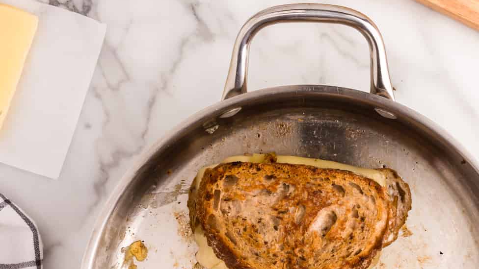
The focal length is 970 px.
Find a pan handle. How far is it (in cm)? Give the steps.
Pixel: (309, 16)
Edge pixels: (235, 42), (383, 41)
Apparent size = √((383 − 235)² + (42 − 41)²) = 148 px
Actual size ≈ 10.2 cm
Depth = focal length × actual size ÷ apparent size = 970 × 10.2 ÷ 148 = 66.9 cm
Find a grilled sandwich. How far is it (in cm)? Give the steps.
Pixel: (294, 218)
Edge pixels: (190, 220), (405, 216)
Apparent size = √((405 − 190)² + (220 − 216)²) = 215 px
Actual size ≈ 15.1 cm
Depth = focal length × actual size ÷ apparent size = 970 × 15.1 ÷ 215 = 68.1 cm
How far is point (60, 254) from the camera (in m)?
0.76
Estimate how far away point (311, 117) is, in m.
0.74
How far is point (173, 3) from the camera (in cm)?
76.6
